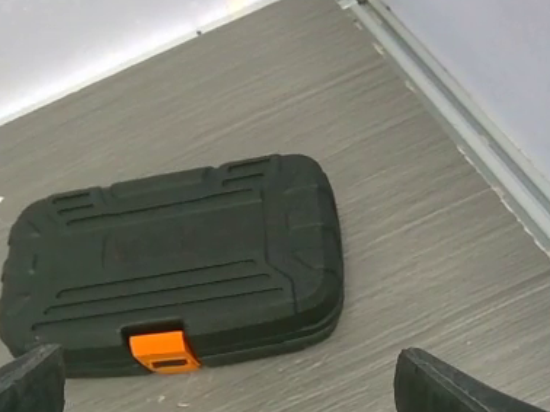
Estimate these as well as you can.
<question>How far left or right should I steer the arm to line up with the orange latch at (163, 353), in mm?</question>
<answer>Roughly 45 millimetres left.</answer>
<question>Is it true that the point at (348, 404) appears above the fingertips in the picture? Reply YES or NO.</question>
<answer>NO.</answer>
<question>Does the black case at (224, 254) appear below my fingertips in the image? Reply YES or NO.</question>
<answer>NO.</answer>
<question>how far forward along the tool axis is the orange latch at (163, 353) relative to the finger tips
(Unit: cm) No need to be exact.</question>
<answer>13 centimetres ahead.</answer>
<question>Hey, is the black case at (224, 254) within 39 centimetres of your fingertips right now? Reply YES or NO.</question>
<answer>YES</answer>
